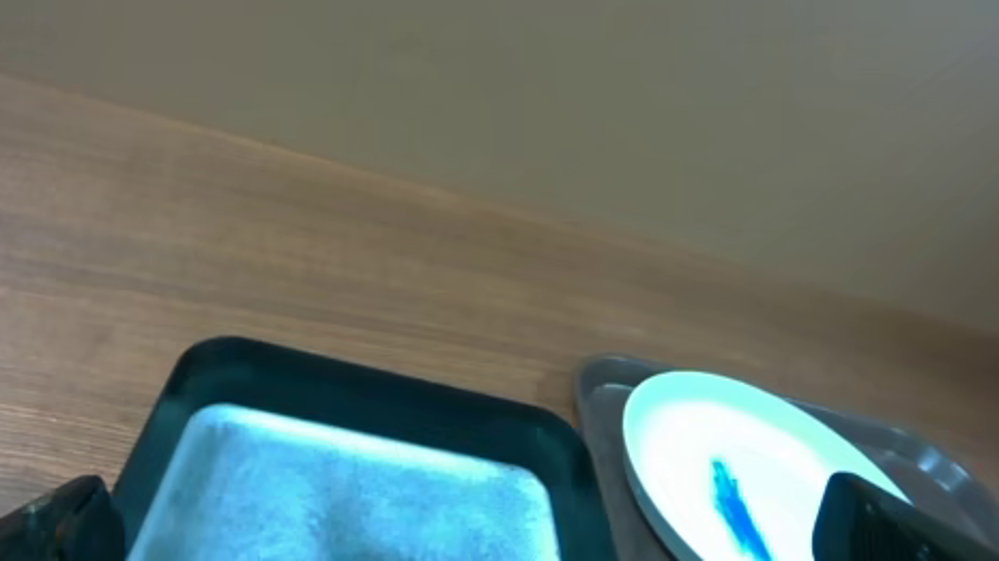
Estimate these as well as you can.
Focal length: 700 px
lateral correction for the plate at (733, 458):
right
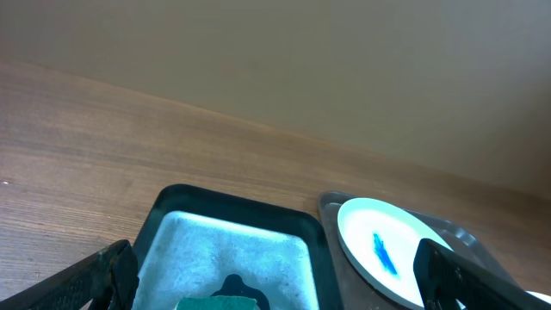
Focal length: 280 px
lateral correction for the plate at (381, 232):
right
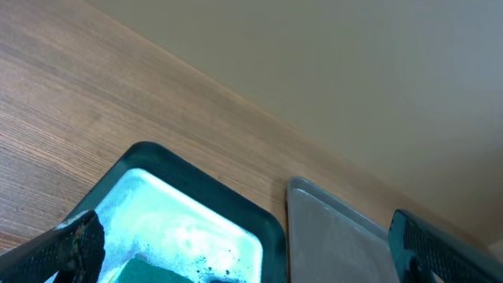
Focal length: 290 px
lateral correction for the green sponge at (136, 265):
left
